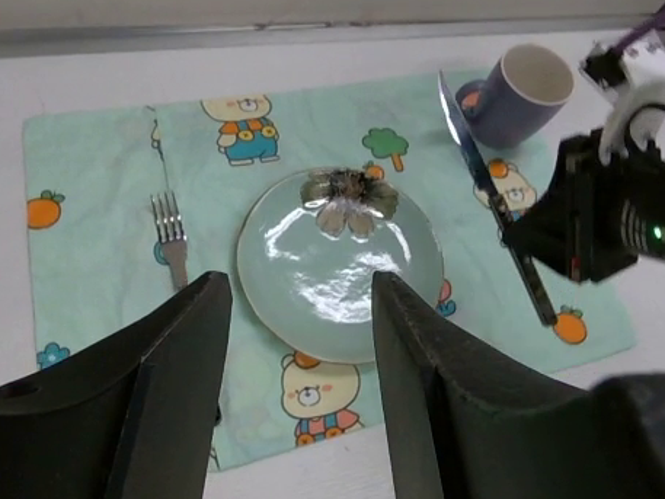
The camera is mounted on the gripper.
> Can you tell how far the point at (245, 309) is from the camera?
about 52.2 cm
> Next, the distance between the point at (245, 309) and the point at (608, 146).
about 32.5 cm
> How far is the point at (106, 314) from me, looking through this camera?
about 49.4 cm
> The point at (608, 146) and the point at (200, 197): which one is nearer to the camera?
the point at (608, 146)
